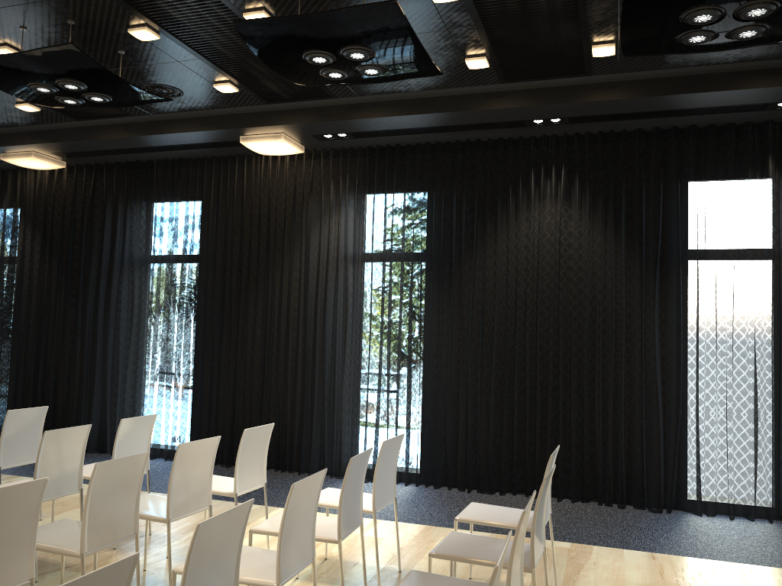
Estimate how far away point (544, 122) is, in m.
6.25
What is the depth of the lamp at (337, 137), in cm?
693.7
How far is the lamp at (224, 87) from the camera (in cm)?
599.9
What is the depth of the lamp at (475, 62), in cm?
529.1
